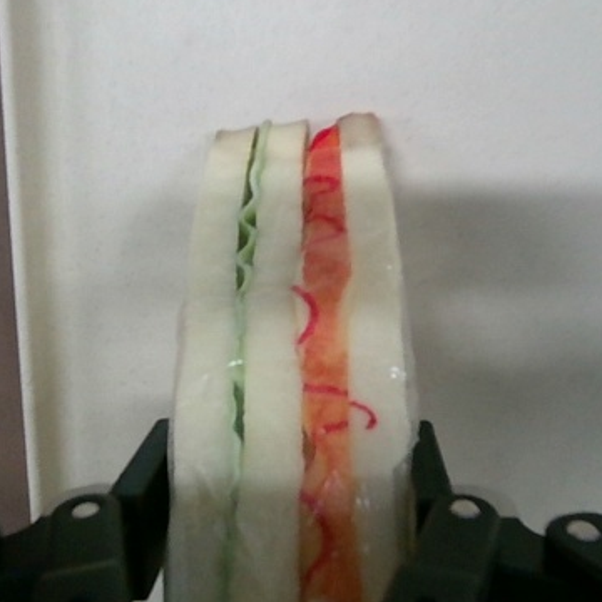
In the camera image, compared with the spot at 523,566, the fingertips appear higher.
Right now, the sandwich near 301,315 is 4.6 cm from the gripper tips.
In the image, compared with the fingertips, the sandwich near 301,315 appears higher.
